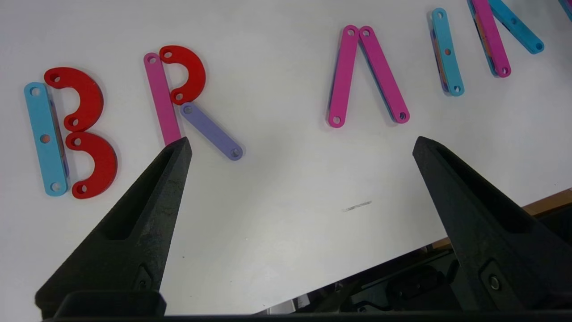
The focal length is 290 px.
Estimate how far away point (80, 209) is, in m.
0.302
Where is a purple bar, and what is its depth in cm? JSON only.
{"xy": [210, 131], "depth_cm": 32.5}
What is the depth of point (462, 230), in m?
0.091
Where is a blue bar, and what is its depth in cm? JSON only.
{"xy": [45, 138], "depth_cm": 29.8}
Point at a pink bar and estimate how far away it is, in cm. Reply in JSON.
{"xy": [161, 95], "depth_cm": 32.2}
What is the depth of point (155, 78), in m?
0.323
